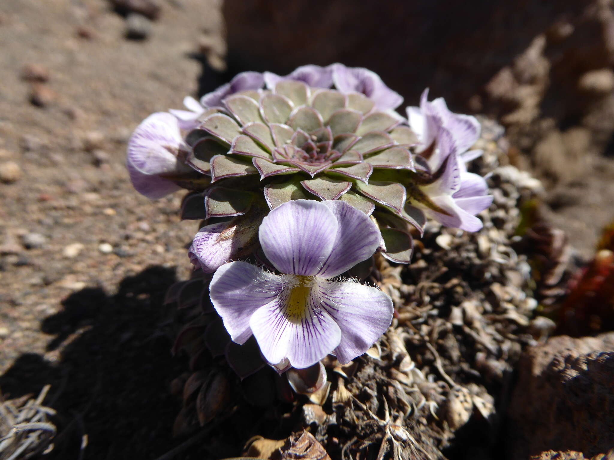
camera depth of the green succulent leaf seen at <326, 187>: 62 mm
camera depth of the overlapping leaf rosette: 63 mm
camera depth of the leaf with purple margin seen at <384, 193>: 64 mm
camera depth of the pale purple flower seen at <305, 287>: 61 mm
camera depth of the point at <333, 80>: 82 mm
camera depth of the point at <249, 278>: 58 mm
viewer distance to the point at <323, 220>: 54 mm
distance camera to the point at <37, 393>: 74 mm
